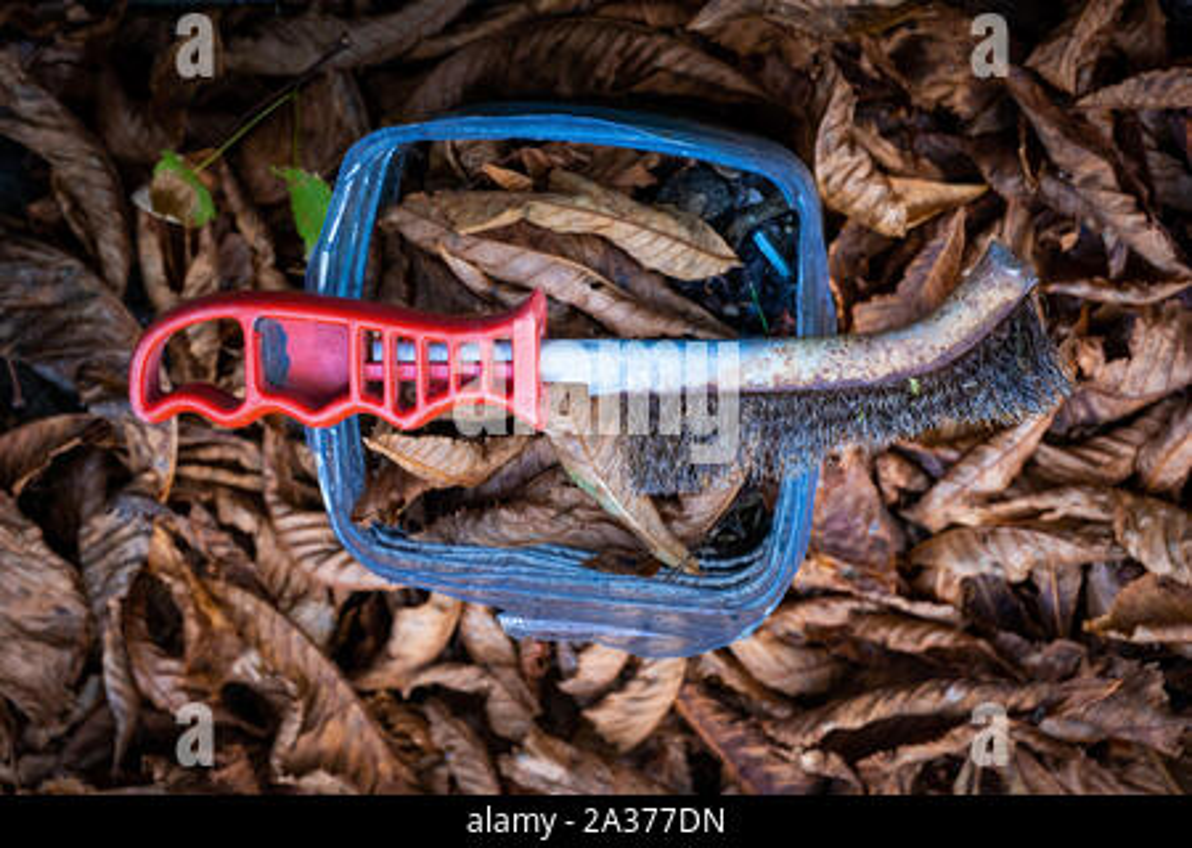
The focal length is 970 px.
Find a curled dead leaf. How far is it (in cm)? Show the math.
Position in the image: (448, 457)
Endpoints: (366, 443), (520, 451)
Span in the image = √((520 − 366)² + (451 − 443)²) = 154 px
Real span ≈ 4.7 cm
Depth = focal length × real span / span in the image = 970 × 4.7 / 154 = 29.6 cm
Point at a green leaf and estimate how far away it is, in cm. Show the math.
Position in the image: (305, 202)
Endpoints: (298, 168), (313, 247)
Span in the image = √((313 − 298)² + (247 − 168)²) = 80 px
Real span ≈ 2.6 cm
Depth = focal length × real span / span in the image = 970 × 2.6 / 80 = 31.5 cm
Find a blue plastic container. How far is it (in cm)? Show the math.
Position in the image: (557, 571)
Endpoints: (499, 109), (631, 650)
Span in the image = √((631 − 499)² + (650 − 109)²) = 557 px
Real span ≈ 17.7 cm
Depth = focal length × real span / span in the image = 970 × 17.7 / 557 = 30.8 cm
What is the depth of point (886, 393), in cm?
27.4
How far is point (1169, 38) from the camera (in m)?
0.309
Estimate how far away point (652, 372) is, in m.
0.271
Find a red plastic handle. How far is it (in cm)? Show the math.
Position in the image: (343, 361)
Endpoints: (136, 361), (533, 361)
Span in the image = 533 − 136 = 397 px
Real span ≈ 10.8 cm
Depth = focal length × real span / span in the image = 970 × 10.8 / 397 = 26.4 cm
